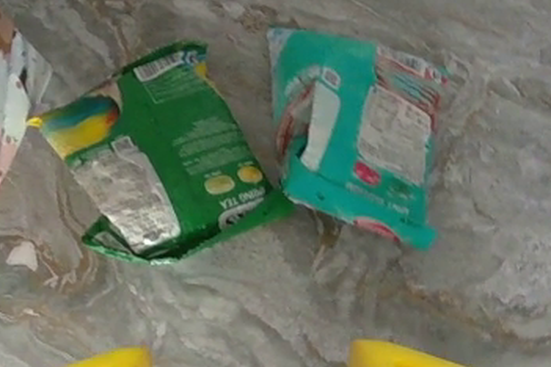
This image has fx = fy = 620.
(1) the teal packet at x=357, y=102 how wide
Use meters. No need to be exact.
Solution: It's about 0.10 m across.
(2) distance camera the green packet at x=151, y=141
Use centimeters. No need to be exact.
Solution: The green packet at x=151, y=141 sits about 38 cm away.
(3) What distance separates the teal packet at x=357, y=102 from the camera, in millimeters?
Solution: It's about 376 mm away.
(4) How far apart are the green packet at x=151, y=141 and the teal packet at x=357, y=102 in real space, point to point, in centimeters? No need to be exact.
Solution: Best guess: 13 cm.
